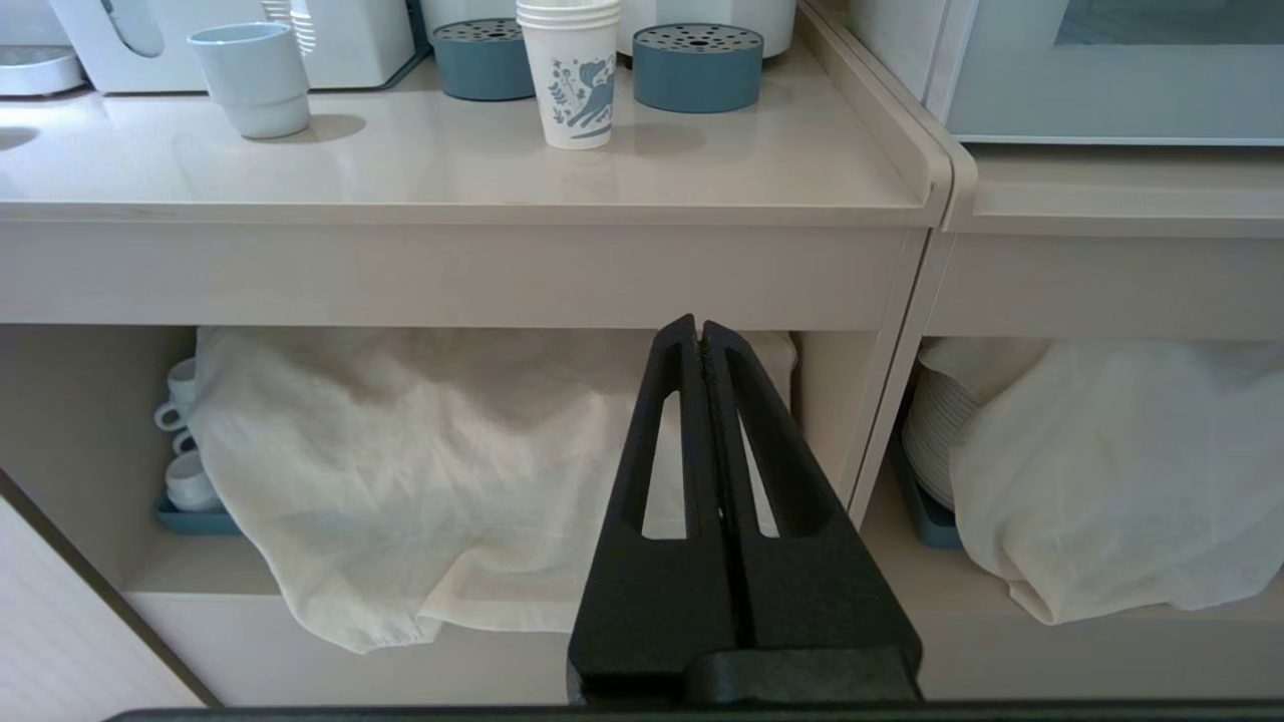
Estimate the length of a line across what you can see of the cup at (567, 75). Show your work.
Actual size ≈ 6.1 cm
Edges: (531, 75), (615, 75)
Size in pixels = 615 - 531 = 84 px
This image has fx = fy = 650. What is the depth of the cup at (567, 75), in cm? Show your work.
Depth = focal length × actual size / size in pixels = 650 × 6.1 / 84 = 47.2 cm
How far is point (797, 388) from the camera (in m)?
0.767
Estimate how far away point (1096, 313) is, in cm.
47.7
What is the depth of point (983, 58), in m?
0.447
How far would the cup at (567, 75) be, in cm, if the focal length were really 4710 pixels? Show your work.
Depth = focal length × actual size / size in pixels = 4710 × 6.1 / 84 = 342.0 cm
